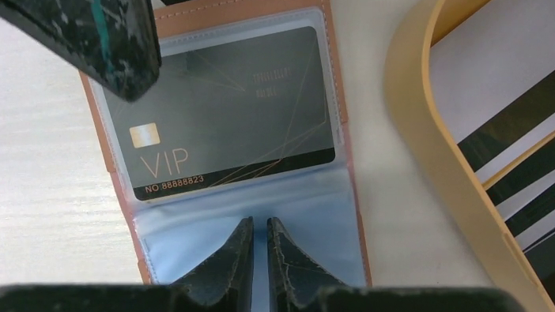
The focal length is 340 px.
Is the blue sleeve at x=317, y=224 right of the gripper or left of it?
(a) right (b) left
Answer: (a) right
